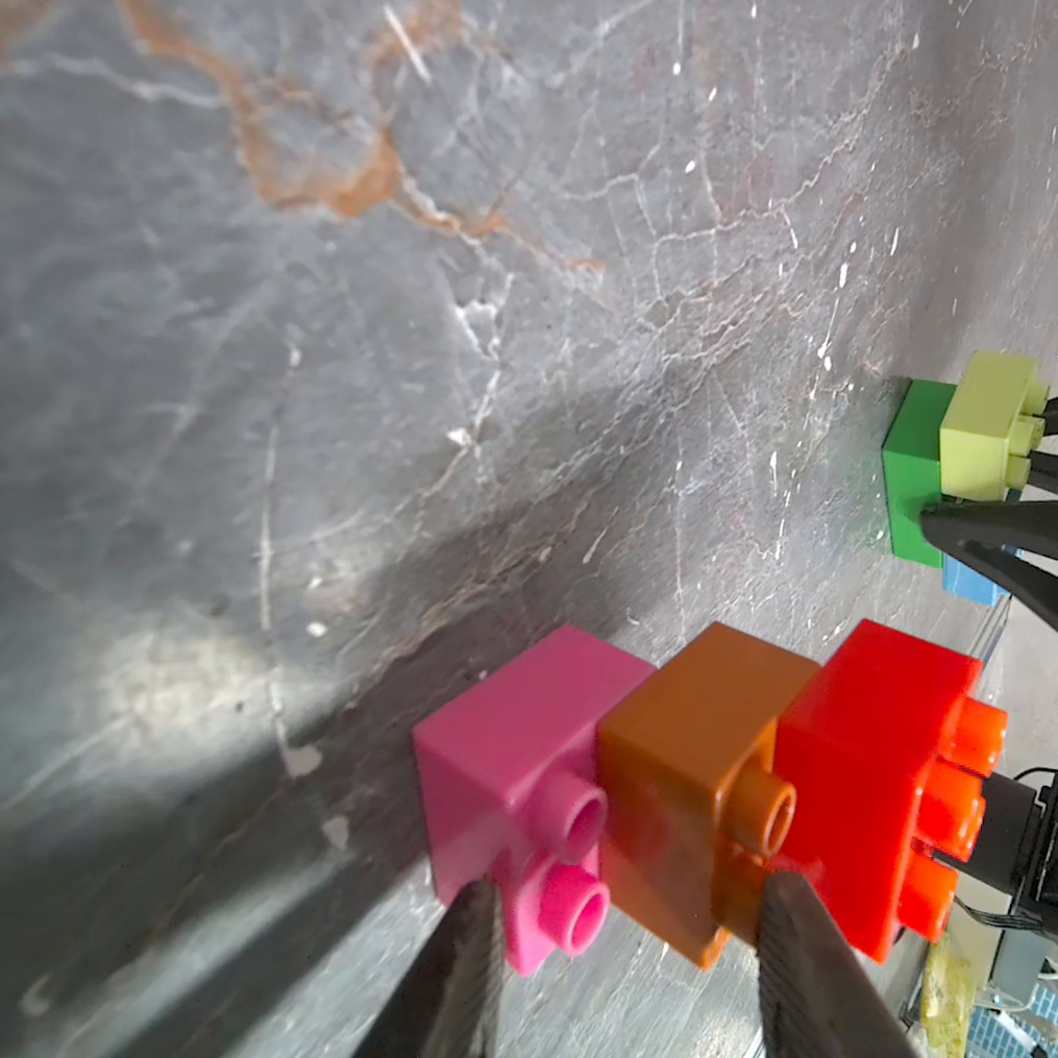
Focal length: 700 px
(1) How far is the yellow-green brick at <988, 440> located from the pink brick at <516, 809>?
Solution: approximately 184 mm
(2) Looking at the yellow-green brick at <988, 440>, how wide is it?
Solution: approximately 30 mm
(3) How much distance separates the camera from the green brick at <912, 453>?
Solution: approximately 231 mm
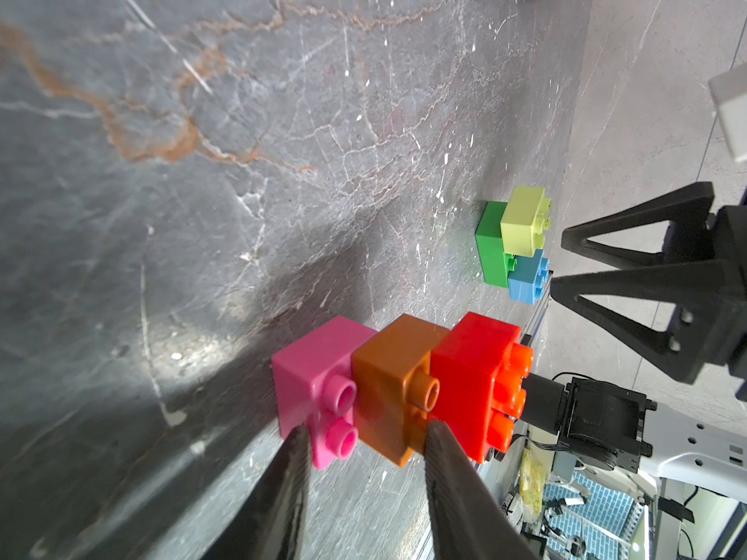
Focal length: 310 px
(4) How far is the green brick at <496, 263> located from the yellow-green brick at <525, 222>?
Solution: approximately 47 mm
(5) How much distance separates the camera from the yellow-green brick at <525, 222>?
Solution: approximately 201 mm
